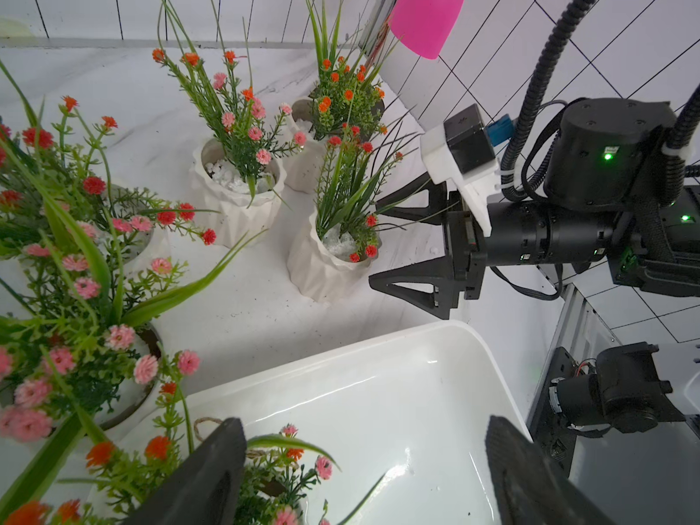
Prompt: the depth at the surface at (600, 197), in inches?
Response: About 8.4 inches.

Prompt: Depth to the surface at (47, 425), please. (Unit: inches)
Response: I'd say 4.0 inches.

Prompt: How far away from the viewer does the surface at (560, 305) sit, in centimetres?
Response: Maybe 58.0 centimetres.

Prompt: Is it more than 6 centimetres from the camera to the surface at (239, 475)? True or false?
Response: True

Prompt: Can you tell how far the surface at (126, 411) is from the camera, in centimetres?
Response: 17.8 centimetres from the camera.

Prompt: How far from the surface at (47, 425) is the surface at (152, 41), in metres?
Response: roughly 0.483 metres

